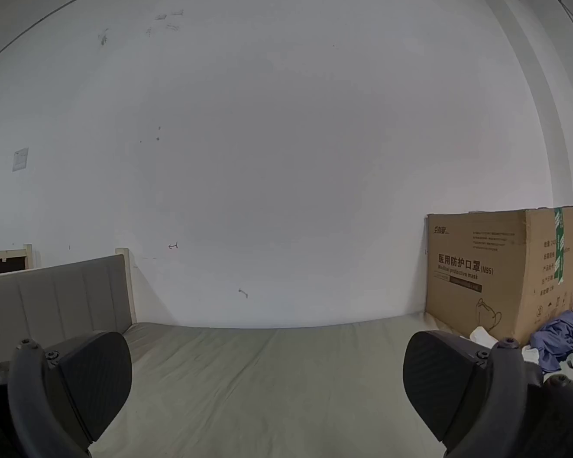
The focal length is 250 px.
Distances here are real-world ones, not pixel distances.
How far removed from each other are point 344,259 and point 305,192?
1.176ft

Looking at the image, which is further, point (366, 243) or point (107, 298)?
point (366, 243)

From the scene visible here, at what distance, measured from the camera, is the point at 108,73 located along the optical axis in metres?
1.042

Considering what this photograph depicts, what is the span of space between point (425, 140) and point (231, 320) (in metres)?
1.346

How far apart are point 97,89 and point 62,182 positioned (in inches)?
24.33

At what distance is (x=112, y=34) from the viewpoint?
1.030 meters

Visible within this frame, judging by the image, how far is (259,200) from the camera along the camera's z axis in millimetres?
1100

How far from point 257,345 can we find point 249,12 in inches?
69.13

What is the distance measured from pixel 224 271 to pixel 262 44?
1.208 meters

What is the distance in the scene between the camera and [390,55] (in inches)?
43.02

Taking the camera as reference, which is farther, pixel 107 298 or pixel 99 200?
pixel 99 200

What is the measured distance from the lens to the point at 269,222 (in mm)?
1104

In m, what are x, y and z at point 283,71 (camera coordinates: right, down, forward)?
(-0.001, -0.801, 1.084)

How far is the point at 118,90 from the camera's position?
1052 mm

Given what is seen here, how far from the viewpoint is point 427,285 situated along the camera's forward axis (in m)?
1.130

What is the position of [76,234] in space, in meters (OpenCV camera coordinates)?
(-1.196, 0.053, 1.060)

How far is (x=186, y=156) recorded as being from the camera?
1.082 metres

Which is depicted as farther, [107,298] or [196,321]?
[196,321]

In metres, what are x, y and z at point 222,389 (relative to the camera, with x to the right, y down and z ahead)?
(-0.178, 0.476, 0.610)

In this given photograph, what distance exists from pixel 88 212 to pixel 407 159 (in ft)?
5.685

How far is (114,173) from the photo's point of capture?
1067 millimetres
